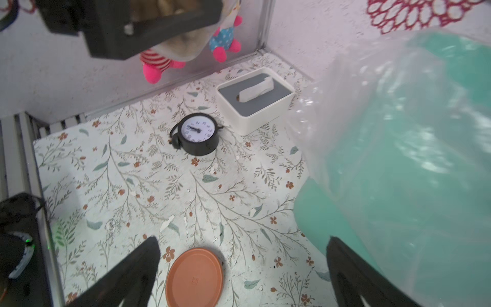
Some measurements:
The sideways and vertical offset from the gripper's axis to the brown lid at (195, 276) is 7.2 cm left and 17.9 cm down.
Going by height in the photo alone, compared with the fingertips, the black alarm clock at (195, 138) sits higher.
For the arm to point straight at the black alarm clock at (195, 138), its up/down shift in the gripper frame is 5.1 cm down.
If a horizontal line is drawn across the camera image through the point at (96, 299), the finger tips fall above it.
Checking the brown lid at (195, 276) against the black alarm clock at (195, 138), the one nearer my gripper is the brown lid.
